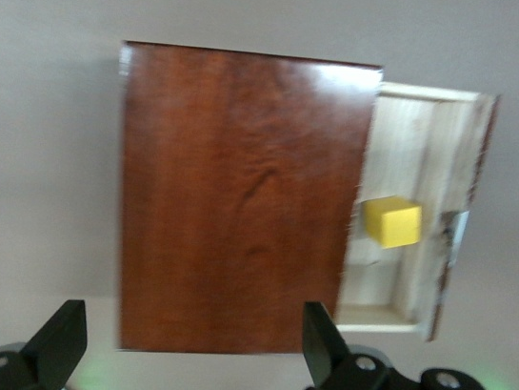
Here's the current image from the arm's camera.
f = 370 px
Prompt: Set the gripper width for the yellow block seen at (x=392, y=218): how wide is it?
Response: Close to 2.7 in.

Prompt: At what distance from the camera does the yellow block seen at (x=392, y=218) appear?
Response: It's roughly 18.0 in from the lens.

